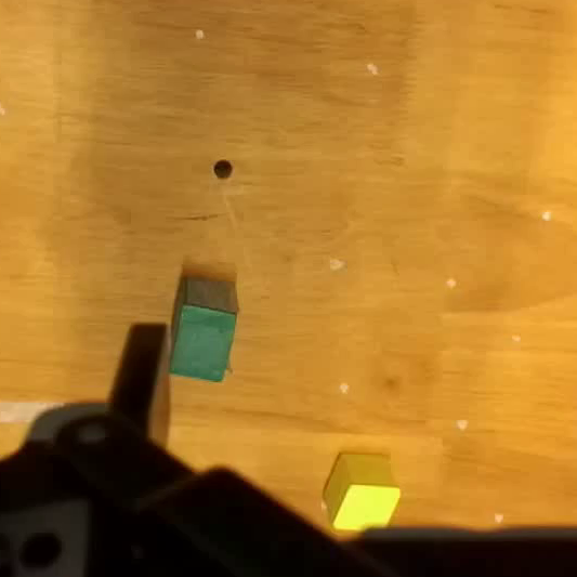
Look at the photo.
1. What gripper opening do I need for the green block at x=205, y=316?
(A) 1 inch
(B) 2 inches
(A)
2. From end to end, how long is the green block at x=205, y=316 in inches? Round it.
2 inches.
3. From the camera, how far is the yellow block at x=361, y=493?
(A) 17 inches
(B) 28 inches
(A)
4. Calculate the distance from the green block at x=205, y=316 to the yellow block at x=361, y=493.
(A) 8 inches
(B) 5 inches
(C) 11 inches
(B)
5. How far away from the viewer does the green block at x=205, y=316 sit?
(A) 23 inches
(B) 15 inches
(B)
